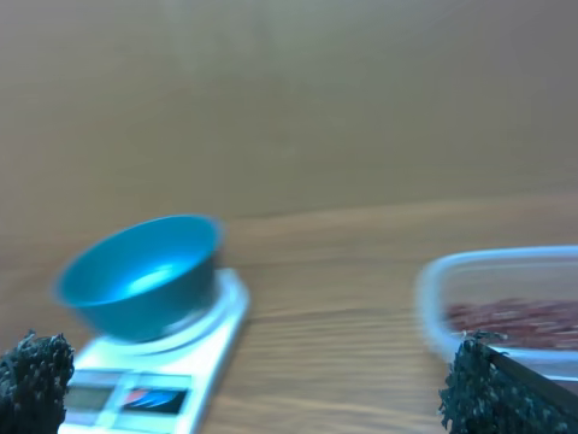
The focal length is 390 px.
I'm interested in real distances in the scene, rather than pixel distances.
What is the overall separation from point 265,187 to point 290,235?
11.0 cm

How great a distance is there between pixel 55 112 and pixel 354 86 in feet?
1.764

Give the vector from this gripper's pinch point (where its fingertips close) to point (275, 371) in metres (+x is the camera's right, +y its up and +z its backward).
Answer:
(-0.007, -0.105, -0.256)

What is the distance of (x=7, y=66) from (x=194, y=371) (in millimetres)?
677

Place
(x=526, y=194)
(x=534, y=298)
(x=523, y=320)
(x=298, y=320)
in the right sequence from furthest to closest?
1. (x=526, y=194)
2. (x=298, y=320)
3. (x=534, y=298)
4. (x=523, y=320)

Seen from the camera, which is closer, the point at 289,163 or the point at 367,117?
the point at 367,117

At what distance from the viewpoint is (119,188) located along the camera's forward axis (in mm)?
734

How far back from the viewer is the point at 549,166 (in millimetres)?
541

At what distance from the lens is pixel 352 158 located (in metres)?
0.600

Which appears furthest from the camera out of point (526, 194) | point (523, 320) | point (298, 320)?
point (526, 194)

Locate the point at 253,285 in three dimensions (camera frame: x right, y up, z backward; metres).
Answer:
(-0.045, -0.085, -0.489)

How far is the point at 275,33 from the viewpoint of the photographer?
543 mm

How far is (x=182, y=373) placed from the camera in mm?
340

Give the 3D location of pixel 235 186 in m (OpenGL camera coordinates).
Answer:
(-0.093, 0.053, -0.670)

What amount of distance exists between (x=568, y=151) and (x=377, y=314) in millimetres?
355

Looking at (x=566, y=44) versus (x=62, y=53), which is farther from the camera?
(x=62, y=53)

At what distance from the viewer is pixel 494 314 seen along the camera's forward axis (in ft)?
1.027

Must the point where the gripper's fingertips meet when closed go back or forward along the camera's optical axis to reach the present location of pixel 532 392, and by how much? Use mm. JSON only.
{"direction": "back", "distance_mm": 22}

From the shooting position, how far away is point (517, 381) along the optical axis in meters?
0.076

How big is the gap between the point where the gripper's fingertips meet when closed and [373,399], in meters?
0.248

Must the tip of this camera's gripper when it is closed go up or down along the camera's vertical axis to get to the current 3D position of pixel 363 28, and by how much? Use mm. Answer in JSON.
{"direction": "up", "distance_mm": 281}

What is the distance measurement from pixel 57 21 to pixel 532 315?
751mm

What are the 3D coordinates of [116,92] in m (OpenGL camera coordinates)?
(-0.293, 0.211, -0.642)

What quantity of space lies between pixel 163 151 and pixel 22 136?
0.313 meters

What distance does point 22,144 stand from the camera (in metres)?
0.741

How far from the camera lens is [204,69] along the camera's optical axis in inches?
23.19

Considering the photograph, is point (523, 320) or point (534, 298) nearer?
point (523, 320)
